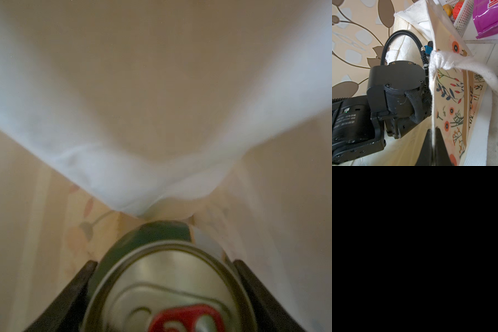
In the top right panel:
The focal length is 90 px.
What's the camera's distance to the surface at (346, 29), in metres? About 0.466 m.
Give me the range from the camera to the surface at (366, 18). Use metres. About 0.483 m.
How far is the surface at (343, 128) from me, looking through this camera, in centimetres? About 14.7 cm.
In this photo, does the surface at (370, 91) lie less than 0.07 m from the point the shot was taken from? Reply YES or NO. NO.
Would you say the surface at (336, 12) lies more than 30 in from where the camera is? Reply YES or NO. NO.
